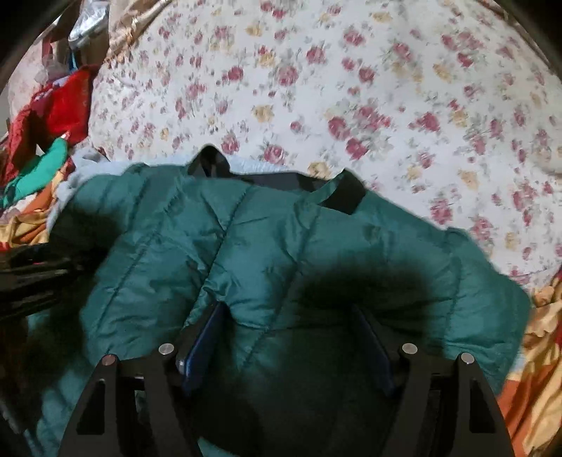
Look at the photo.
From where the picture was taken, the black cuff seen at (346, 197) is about 166 mm away.
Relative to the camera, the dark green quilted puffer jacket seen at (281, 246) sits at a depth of 124 mm.
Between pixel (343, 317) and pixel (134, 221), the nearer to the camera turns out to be pixel (343, 317).
